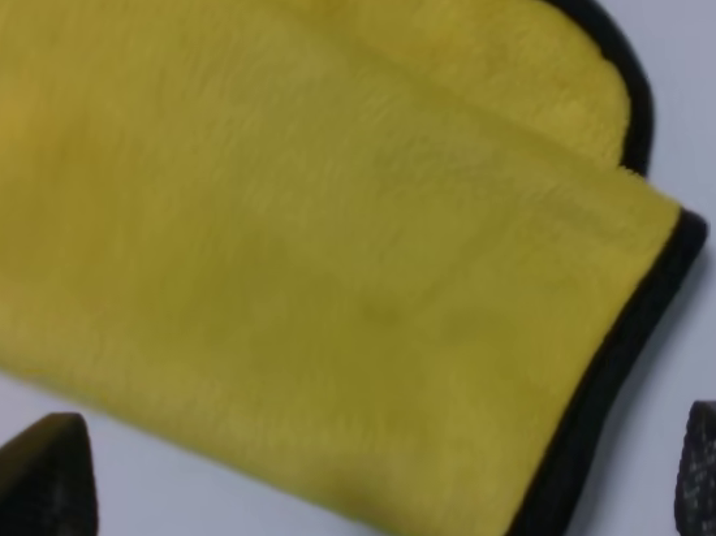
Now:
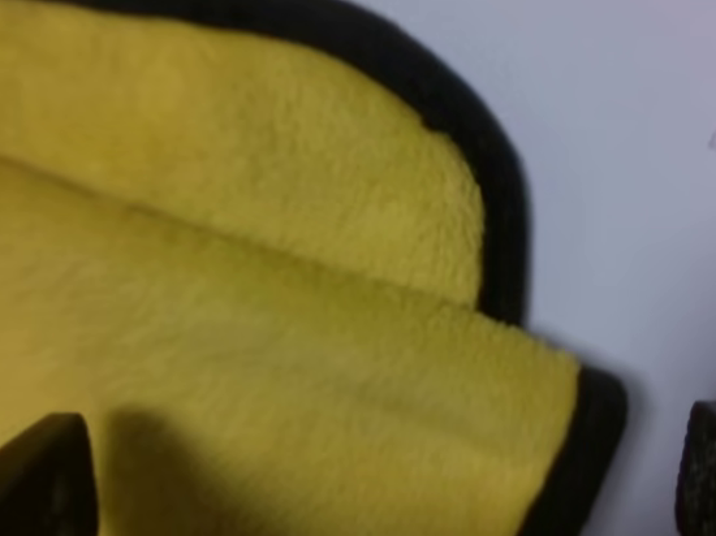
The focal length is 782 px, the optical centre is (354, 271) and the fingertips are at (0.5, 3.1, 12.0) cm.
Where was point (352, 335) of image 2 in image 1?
[545, 162]
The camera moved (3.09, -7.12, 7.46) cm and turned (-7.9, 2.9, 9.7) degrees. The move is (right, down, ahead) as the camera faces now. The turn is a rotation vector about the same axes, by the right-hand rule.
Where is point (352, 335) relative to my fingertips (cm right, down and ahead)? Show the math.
In image 1: (545, 162)
Lens distortion: small
Without the rotation = (545, 162) rotated by (7.9, -2.9, -9.7) degrees = (478, 23)
Parallax in y = 23 - 335 = -312 px
Pixels from centre = 23 - 271 = -248 px
Depth = (focal length * move down - pixels from centre * move ahead) / parallax = (782 * (-7.12) - (-248) * 7.46) / (-312) = (-5567.84 - (-1850.08)) / (-312) = -3717.76 / (-312) = 11.9 cm
Right of the camera = (x - centre x) * depth / focal length = (352 - 354) * 11.9 / 782 = 0.0 cm
Down from the camera = (y - centre y) * depth / focal length = (335 - 271) * 11.9 / 782 = 1.0 cm
From the fingertips = (right, down, depth) - fingertips = (0.0, 1.0, 11.9) - (0.5, 3.1, 12.0) = (-0.5, -2.1, -0.1) cm
Would closing now pinch that exact spot? no
